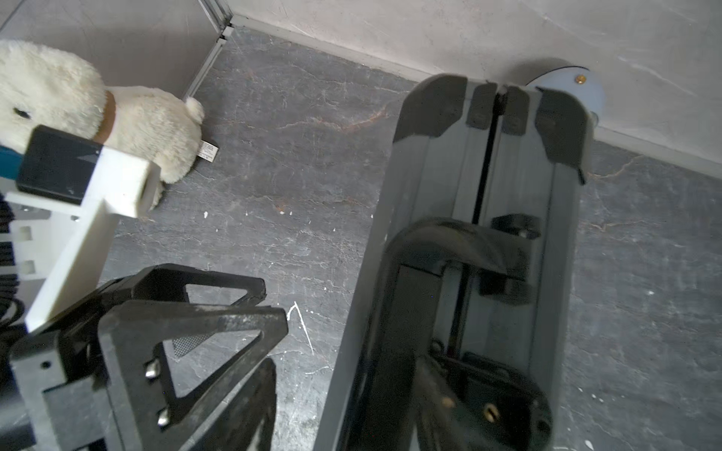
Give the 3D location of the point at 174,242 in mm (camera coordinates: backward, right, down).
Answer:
(-396, -275, 24)

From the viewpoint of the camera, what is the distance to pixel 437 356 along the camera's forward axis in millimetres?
109

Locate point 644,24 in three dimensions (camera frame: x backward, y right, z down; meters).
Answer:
(-0.249, 0.291, -0.184)

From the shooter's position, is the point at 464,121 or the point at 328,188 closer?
the point at 464,121

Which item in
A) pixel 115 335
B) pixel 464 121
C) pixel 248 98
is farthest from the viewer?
pixel 248 98

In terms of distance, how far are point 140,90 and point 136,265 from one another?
0.243 meters

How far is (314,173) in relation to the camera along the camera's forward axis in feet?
1.281

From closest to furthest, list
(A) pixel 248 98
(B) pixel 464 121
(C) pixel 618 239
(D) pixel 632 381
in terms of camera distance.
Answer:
(B) pixel 464 121
(D) pixel 632 381
(C) pixel 618 239
(A) pixel 248 98

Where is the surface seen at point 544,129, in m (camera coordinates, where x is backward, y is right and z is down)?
(-0.129, 0.100, -0.046)

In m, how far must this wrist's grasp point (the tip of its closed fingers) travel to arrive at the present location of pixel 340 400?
0.024

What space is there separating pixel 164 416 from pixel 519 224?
0.175 m

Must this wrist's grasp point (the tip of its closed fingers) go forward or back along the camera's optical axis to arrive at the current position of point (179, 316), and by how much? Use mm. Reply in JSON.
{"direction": "forward", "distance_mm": 23}

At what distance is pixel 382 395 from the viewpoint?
0.338 feet

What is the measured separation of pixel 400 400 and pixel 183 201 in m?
0.434

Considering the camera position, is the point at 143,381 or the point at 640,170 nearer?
the point at 143,381

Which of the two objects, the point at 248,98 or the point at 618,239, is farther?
the point at 248,98

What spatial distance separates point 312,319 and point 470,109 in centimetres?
29.7

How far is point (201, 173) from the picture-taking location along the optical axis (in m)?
0.415

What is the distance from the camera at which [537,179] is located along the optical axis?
0.124 metres

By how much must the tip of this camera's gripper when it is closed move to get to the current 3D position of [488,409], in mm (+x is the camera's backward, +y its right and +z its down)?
(-4, 54, 17)

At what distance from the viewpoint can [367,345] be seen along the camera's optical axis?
0.358 ft

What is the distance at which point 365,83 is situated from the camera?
1.360ft

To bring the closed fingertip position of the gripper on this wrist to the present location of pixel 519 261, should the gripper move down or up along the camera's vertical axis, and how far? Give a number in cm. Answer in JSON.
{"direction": "up", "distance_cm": 3.7}

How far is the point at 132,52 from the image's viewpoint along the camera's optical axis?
423 millimetres

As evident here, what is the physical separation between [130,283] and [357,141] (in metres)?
0.320

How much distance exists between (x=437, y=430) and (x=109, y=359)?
0.401ft

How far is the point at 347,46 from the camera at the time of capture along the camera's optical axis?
437 mm
